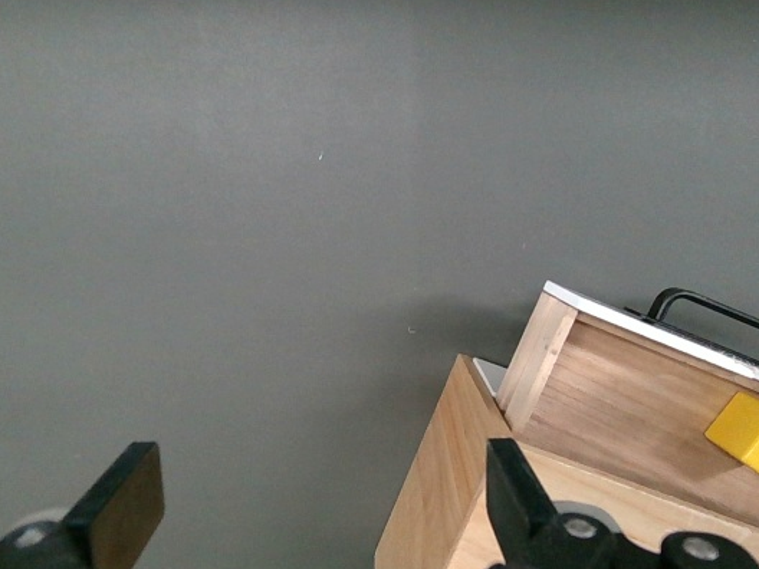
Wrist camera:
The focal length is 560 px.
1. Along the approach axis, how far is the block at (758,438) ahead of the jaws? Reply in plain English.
In the pointing direction, the distance still to close between the jaws and the block at (758,438) is 25.9 centimetres.
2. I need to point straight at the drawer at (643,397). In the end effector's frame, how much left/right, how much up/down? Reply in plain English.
In the gripper's frame, pointing the fingers straight at the drawer at (643,397) calls for a shift of 24.8 centimetres to the right and 7.5 centimetres down.
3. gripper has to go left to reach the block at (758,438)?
No
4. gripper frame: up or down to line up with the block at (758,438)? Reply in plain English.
For pointing at the block at (758,438), the required vertical shift in the gripper's own frame is down.
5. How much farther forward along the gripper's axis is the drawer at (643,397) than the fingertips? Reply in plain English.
In the gripper's forward direction, the gap from the tips to the drawer at (643,397) measures 29.9 centimetres.
